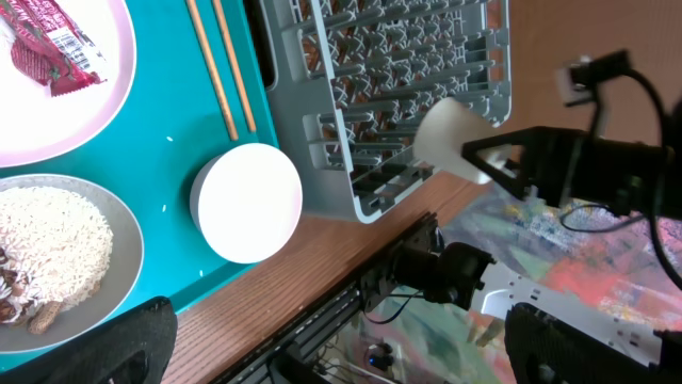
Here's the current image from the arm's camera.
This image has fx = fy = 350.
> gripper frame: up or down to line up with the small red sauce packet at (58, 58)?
You'd move up.
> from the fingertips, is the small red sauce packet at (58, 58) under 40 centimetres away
yes
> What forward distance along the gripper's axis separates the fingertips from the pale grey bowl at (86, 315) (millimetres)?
Roughly 126 millimetres ahead of the tips.
